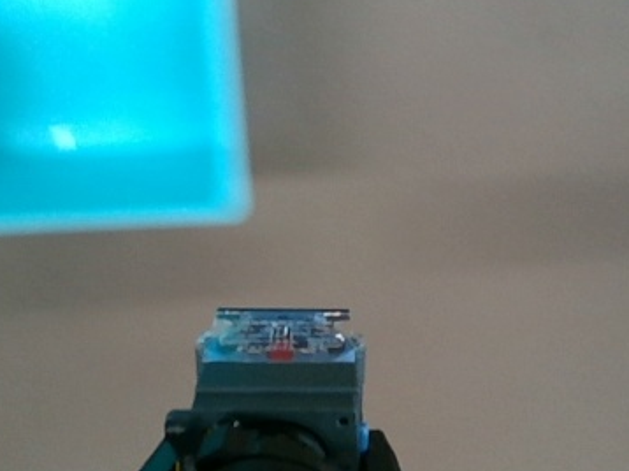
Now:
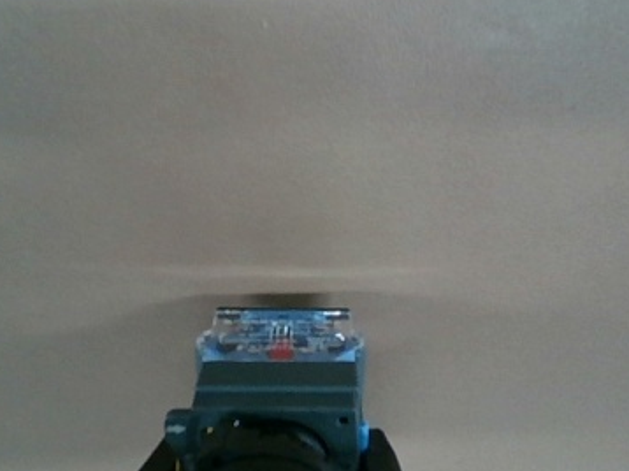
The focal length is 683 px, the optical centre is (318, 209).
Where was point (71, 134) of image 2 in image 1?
[482, 222]
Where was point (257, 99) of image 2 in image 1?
[574, 200]
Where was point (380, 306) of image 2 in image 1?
[628, 300]
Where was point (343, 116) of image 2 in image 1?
[615, 206]
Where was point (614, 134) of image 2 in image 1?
out of view
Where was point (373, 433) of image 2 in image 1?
on the gripper
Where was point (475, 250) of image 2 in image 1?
out of view
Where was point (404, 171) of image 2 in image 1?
out of view
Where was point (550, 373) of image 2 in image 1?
out of view
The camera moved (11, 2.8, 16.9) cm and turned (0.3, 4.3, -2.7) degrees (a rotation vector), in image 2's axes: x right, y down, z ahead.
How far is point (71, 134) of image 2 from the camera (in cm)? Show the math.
In image 1: (482, 222)
Lens distortion: small
Corrected for the turn = (482, 222) rotated by (-0.3, -4.3, 2.7) degrees = (428, 232)
Shift in x = 428 - 71 = 357 px
Pixels from centre = 428 - 318 = 110 px
Depth = (focal length × move right - pixels from centre × move ahead) / shift = (683 × 11 - 110 × 16.9) / 357 = (7513 - 1859) / 357 = 5654 / 357 = 15.8 cm
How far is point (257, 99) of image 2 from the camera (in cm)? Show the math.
In image 1: (574, 200)
Lens distortion: small
Corrected for the turn = (574, 200) rotated by (-0.3, -4.3, 2.7) degrees = (517, 214)
Shift in x = 517 - 257 = 260 px
Pixels from centre = 517 - 318 = 199 px
Depth = (focal length × move right - pixels from centre × move ahead) / shift = (683 × 11 - 199 × 16.9) / 260 = (7513 - 3363.1) / 260 = 4149.9 / 260 = 16.0 cm
